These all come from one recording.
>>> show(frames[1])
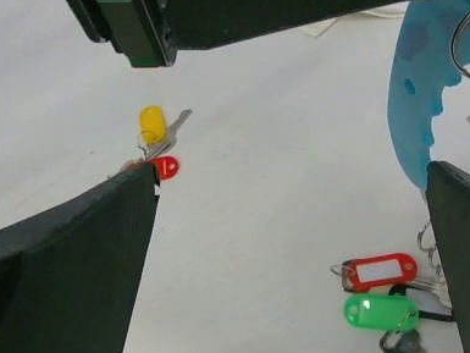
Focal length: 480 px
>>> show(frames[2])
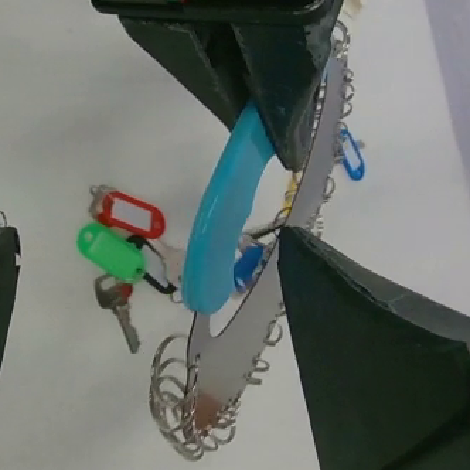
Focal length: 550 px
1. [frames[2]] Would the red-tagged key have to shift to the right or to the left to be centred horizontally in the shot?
right
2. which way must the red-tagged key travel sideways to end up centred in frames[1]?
left
